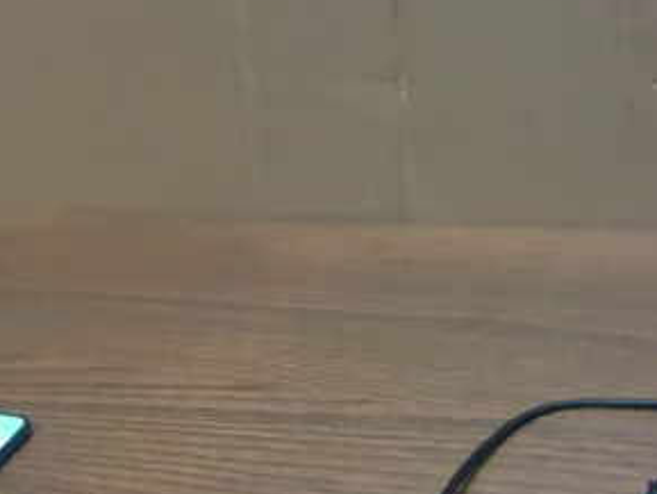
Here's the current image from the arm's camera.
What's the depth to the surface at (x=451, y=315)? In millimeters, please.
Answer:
508 mm
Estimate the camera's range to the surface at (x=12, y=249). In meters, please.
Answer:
0.701 m
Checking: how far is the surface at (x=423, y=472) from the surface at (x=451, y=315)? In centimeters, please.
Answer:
15.6 cm
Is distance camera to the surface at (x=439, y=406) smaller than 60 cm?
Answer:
yes
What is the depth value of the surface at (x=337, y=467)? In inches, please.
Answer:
15.0 in
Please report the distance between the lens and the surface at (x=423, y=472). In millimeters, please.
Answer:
372 mm
